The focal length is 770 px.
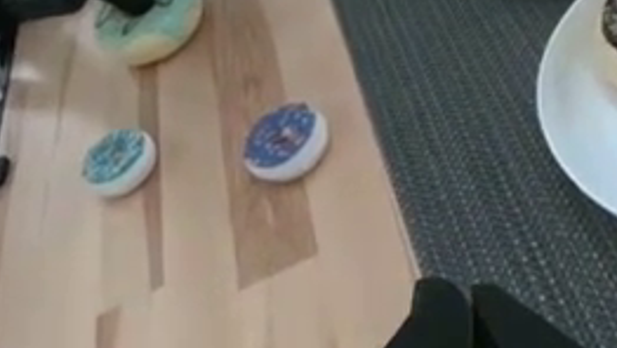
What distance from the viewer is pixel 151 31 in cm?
55.0

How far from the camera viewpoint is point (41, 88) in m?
0.62

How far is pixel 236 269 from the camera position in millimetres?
404

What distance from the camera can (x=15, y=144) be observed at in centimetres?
58.7

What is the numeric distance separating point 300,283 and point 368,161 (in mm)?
76

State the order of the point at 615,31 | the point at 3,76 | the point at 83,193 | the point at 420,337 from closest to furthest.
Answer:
the point at 420,337 < the point at 615,31 < the point at 83,193 < the point at 3,76

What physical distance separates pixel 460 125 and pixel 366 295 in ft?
0.34

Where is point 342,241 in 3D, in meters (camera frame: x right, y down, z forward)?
(0.018, 0.034, 0.381)

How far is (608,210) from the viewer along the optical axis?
1.044 ft

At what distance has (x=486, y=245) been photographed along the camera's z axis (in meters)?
0.34

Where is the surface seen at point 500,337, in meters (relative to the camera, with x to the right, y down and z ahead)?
(0.022, 0.018, 0.084)

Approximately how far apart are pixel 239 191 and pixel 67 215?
0.13m

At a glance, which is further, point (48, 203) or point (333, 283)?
point (48, 203)

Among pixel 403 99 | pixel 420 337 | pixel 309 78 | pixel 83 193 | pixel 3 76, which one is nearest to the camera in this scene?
pixel 420 337

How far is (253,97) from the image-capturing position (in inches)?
19.25

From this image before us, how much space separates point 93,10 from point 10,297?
0.28 metres

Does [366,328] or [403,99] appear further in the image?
[403,99]

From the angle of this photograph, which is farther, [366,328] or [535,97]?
[535,97]

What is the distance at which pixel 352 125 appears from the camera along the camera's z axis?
1.404 ft

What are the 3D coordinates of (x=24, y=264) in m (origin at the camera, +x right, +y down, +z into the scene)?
(-0.174, 0.056, 0.493)

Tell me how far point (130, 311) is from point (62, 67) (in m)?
0.28

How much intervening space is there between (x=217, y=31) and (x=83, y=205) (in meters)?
0.15

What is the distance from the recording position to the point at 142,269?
0.44 metres
